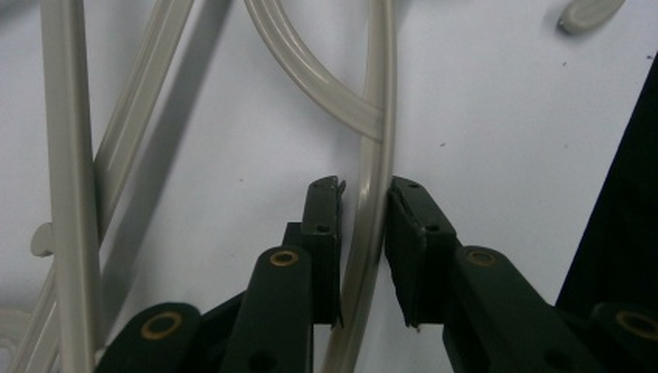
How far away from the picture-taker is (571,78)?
4.45 inches

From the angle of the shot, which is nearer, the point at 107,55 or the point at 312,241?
the point at 312,241

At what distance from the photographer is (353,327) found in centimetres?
8.7

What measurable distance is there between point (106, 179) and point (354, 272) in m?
0.08

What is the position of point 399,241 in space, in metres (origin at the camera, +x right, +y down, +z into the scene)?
(0.017, 0.013, 0.081)

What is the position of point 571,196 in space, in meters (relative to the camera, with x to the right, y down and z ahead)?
(0.080, 0.004, 0.109)

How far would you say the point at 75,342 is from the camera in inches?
3.14

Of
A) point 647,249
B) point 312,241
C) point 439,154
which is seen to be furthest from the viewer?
point 647,249

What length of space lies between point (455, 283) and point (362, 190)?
3.4 centimetres

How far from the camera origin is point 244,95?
0.12 metres

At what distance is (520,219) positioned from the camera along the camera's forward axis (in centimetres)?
10.8

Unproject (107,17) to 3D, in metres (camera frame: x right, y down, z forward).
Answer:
(-0.079, -0.060, 0.119)

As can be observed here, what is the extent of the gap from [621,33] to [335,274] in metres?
0.13

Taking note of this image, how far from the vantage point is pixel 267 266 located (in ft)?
0.21

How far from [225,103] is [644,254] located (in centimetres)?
21.0

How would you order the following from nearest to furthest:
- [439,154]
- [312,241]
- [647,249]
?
[312,241] < [439,154] < [647,249]

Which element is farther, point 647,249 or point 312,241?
point 647,249

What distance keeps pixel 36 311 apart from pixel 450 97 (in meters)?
0.13

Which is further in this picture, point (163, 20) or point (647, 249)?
point (647, 249)

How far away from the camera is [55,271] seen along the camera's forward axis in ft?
0.27

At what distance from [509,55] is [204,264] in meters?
0.12

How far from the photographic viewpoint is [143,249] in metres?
0.11

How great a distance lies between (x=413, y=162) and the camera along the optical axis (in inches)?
4.38
